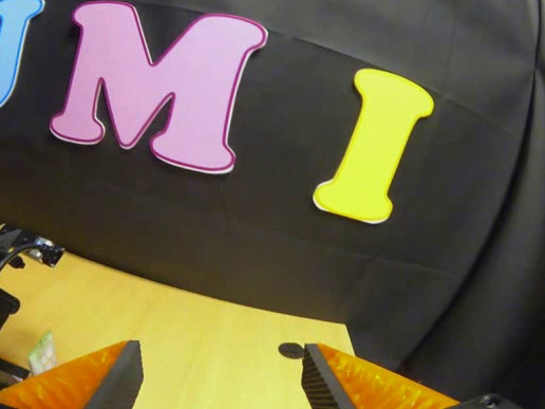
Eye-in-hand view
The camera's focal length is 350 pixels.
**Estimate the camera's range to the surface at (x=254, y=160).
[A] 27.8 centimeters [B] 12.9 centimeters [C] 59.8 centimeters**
C

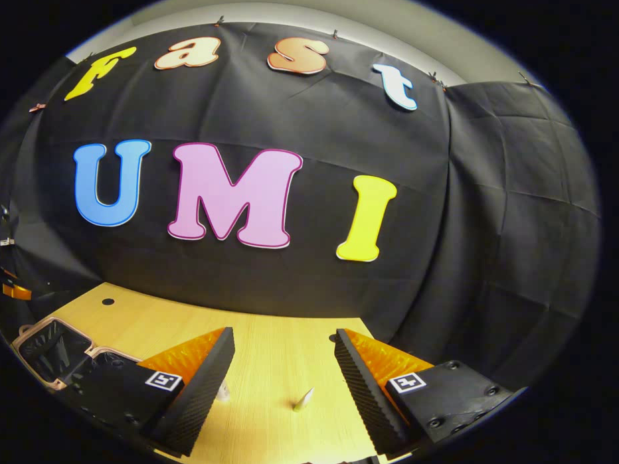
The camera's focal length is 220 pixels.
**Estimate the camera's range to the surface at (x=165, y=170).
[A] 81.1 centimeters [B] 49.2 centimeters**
B

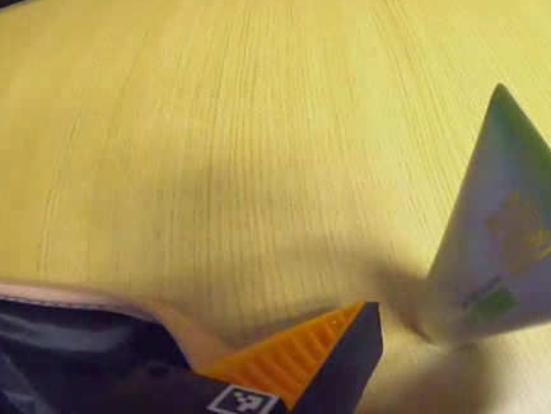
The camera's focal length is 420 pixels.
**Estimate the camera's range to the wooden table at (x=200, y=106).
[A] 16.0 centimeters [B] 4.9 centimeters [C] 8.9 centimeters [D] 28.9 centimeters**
D

